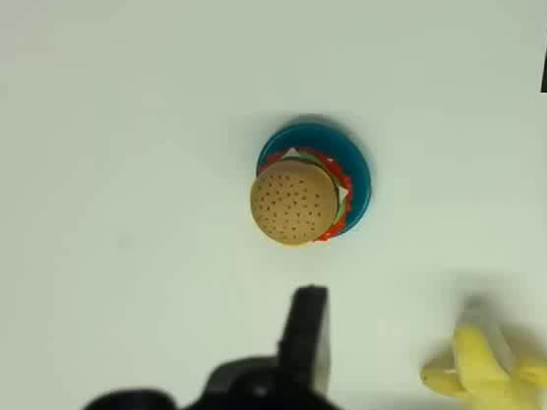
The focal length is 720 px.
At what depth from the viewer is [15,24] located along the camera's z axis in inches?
26.64

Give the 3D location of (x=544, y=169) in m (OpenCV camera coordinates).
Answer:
(0.212, -0.028, 0.542)

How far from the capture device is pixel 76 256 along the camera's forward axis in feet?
2.42

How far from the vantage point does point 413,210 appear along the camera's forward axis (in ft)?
1.94

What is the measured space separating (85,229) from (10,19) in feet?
0.65

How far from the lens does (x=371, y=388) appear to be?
25.86 inches

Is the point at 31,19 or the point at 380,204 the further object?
the point at 31,19

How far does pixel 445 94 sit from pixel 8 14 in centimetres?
39.0

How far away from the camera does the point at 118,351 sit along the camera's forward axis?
759mm

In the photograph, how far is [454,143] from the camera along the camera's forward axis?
563 mm

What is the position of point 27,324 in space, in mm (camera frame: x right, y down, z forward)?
(-251, 125, 791)

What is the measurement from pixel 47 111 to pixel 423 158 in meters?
0.35

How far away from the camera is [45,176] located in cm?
72.0

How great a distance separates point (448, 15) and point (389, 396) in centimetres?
34.2

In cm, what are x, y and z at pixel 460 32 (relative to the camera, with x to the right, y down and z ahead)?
(14.2, -13.1, 53.6)

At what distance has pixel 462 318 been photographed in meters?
0.57

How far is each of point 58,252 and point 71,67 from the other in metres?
0.19

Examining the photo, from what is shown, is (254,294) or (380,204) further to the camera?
(254,294)

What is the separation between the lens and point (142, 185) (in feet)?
2.24

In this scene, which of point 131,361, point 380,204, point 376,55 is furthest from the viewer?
point 131,361

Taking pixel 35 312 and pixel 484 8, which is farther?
pixel 35 312

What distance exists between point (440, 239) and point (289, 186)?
136 millimetres

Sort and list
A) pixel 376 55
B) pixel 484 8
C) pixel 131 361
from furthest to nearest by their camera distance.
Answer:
pixel 131 361 > pixel 376 55 > pixel 484 8
